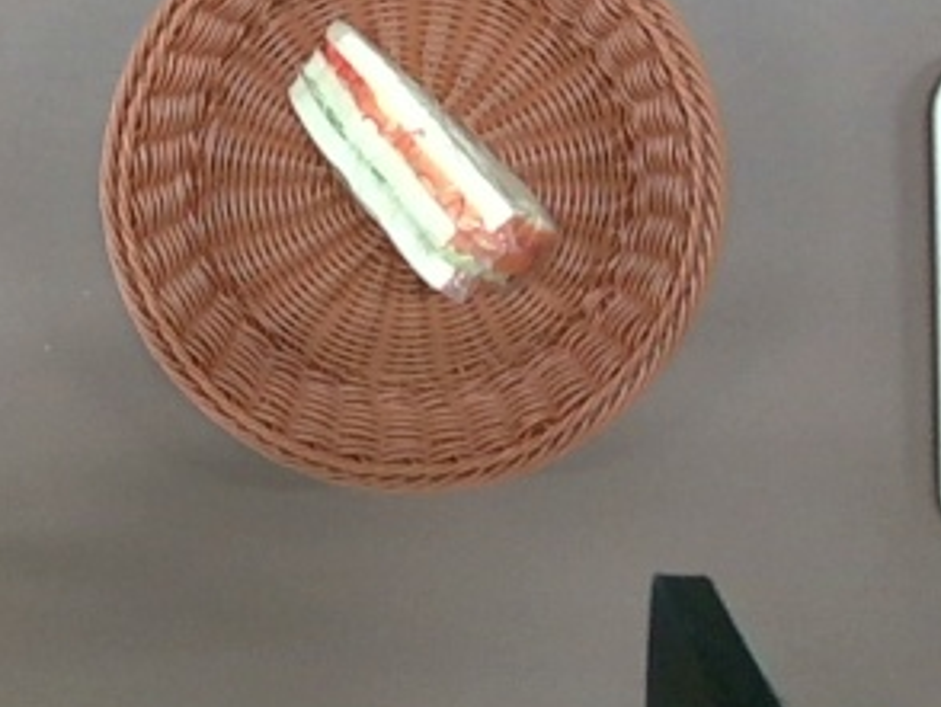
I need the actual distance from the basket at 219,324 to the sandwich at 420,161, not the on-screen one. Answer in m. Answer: 0.150 m.
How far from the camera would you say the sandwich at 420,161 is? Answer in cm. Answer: 54.5 cm.
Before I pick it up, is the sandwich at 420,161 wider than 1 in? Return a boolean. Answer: True
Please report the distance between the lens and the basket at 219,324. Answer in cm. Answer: 62.5 cm.
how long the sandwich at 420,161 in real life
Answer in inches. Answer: 5.7 in.
